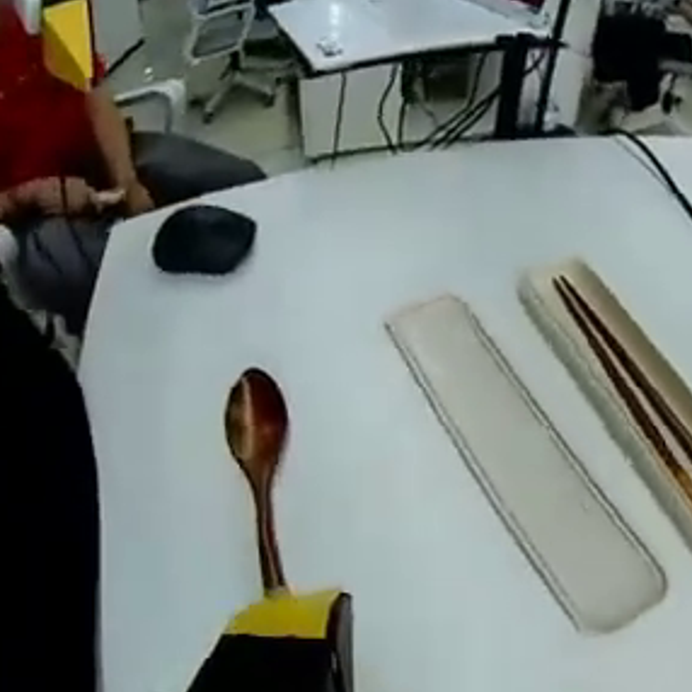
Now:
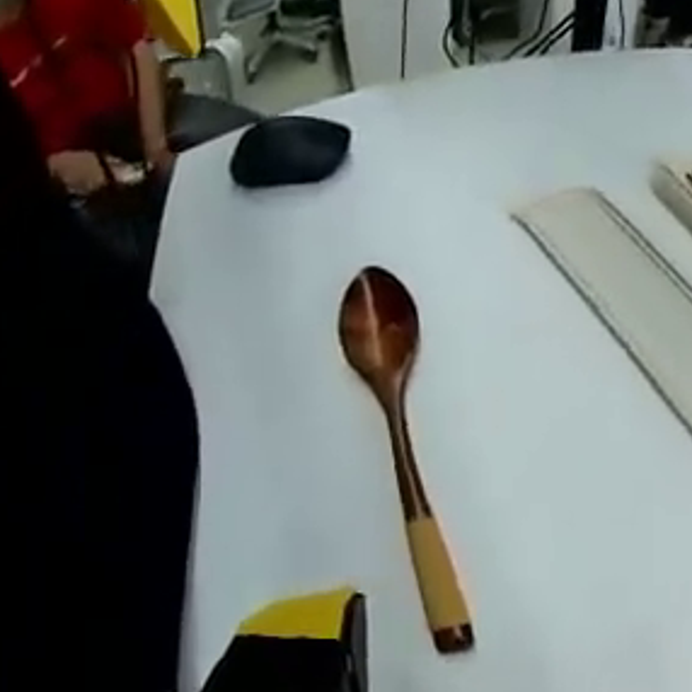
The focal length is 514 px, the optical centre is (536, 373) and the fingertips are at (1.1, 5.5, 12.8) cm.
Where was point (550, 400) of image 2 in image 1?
[391, 501]
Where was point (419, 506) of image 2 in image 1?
[278, 585]
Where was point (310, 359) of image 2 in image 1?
[199, 443]
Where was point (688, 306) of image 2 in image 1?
[528, 415]
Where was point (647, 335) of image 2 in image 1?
[484, 444]
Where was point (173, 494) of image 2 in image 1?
[89, 554]
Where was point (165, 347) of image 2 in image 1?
[83, 420]
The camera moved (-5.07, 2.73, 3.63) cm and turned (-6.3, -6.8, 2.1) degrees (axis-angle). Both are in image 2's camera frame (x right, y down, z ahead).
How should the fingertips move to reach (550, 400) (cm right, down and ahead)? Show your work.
Same point in image 1: (391, 501)
Lens distortion: too large to triangulate
Estimated depth ≈ 23.5 cm
Right of the camera = (x - centre x) * depth / focal length = (550 - 536) * 23.5 / 514 = 0.6 cm
Down from the camera = (y - centre y) * depth / focal length = (400 - 373) * 23.5 / 514 = 1.2 cm
Offset = (right, down, depth) - fingertips = (0.6, 1.2, 23.5) - (1.1, 5.5, 12.8) = (-0.5, -4.3, 10.7) cm
Between the fingers? no
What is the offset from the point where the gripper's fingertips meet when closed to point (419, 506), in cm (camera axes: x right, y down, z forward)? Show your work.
Same point in image 1: (278, 585)
Lens distortion: too large to triangulate
Estimated depth ≈ 19.8 cm
Right of the camera ≈ -4.7 cm
Down from the camera ≈ 5.4 cm
Offset = (right, down, depth) - fingertips = (-4.7, 5.4, 19.8) - (1.1, 5.5, 12.8) = (-5.8, -0.1, 7.0) cm
Between the fingers? no
